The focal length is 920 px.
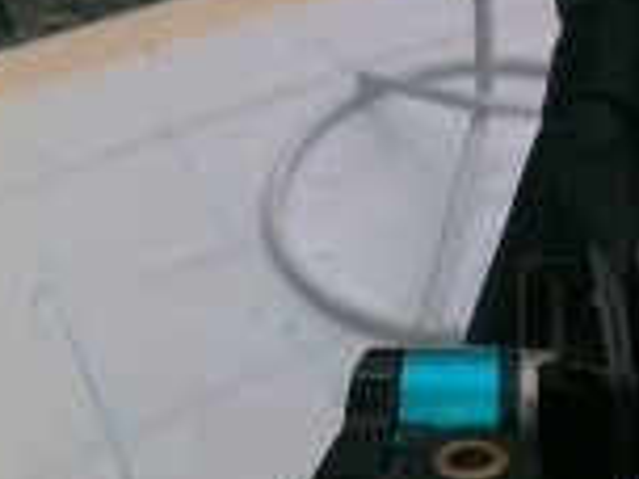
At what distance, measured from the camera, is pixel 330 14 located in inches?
15.41

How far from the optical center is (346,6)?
1.291ft

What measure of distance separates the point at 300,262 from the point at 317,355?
3.5 centimetres

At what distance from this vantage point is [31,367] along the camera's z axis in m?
0.274

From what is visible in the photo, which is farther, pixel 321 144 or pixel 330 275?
pixel 321 144

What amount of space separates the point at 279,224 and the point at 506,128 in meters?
0.088

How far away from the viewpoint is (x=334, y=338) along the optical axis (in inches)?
10.27

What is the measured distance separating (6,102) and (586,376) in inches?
13.06

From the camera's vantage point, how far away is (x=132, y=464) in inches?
9.59

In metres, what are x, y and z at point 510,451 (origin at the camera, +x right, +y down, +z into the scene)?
(0.015, 0.017, 0.070)

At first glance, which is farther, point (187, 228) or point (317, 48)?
point (317, 48)

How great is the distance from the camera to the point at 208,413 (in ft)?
0.822

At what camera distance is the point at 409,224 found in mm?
291

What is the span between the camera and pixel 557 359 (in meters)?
0.084

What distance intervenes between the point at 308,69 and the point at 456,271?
0.125m

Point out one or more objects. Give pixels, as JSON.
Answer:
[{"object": "strap", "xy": [624, 86]}]

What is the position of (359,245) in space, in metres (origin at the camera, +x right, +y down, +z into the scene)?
(0.013, 0.002, 0.287)

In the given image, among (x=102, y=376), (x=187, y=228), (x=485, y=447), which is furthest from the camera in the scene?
(x=187, y=228)
